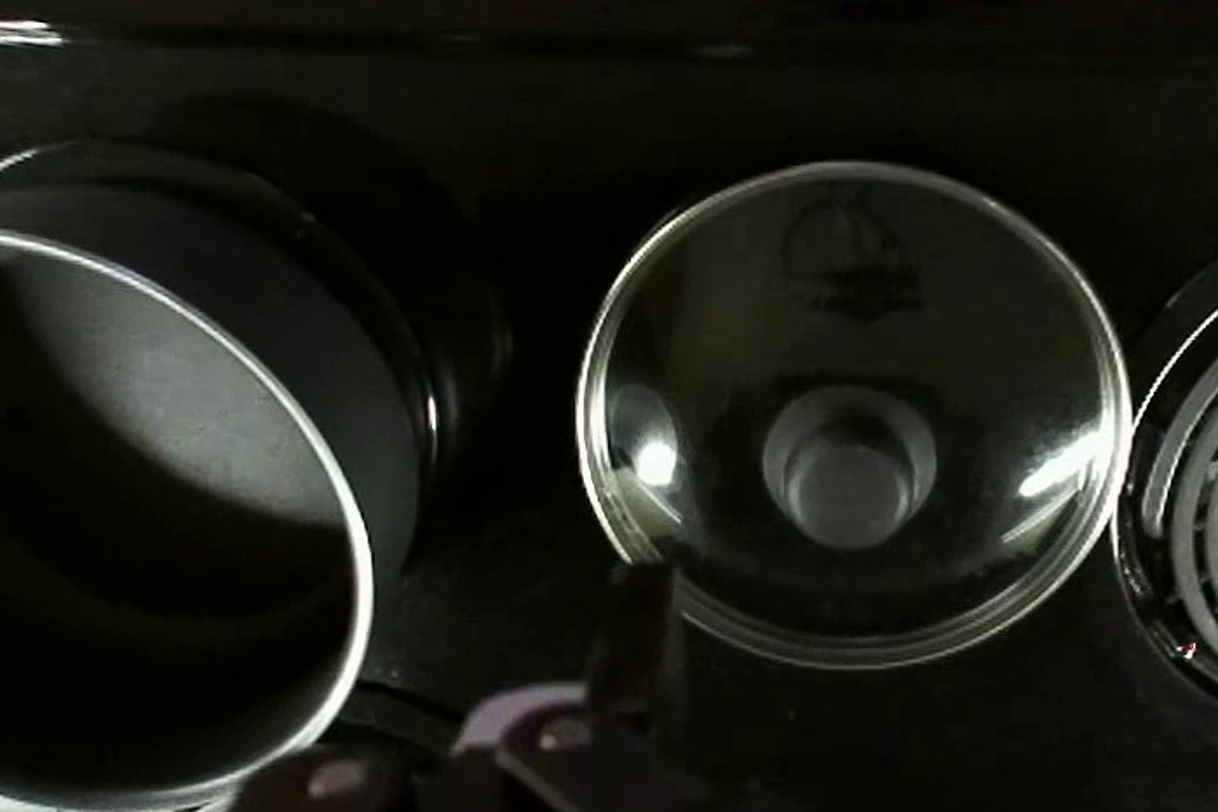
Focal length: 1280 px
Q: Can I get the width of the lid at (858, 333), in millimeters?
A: about 195 millimeters
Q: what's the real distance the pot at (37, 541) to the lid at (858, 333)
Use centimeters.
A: about 30.4 centimeters
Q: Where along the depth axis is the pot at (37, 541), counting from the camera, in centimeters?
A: about 46.1 centimeters
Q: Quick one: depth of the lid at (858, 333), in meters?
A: about 0.441 meters
